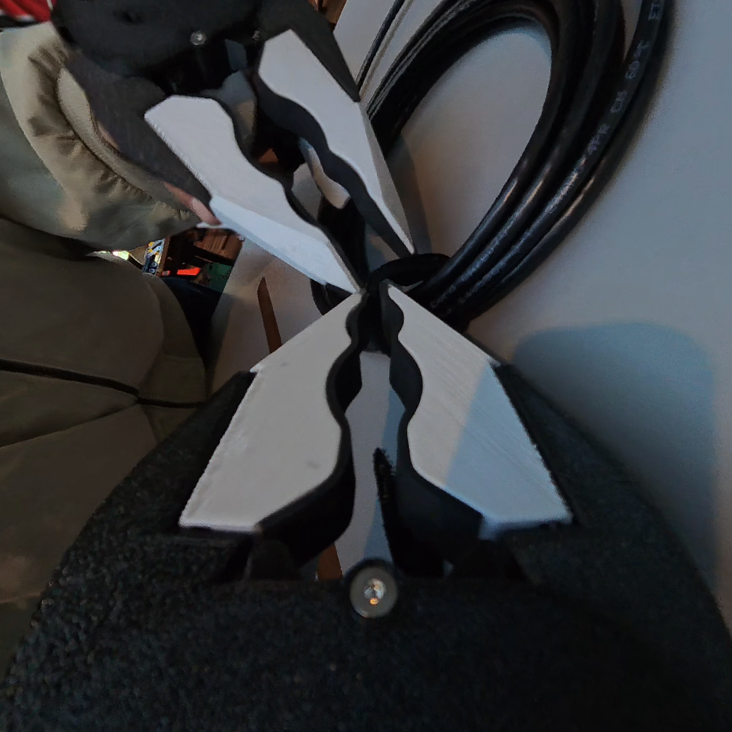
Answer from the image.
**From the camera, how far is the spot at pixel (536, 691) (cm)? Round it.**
5

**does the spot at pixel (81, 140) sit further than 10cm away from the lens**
Yes

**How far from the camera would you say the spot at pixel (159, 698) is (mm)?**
47

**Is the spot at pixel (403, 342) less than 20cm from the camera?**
Yes

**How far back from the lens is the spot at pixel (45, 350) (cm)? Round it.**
34

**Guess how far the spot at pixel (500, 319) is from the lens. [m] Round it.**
0.14

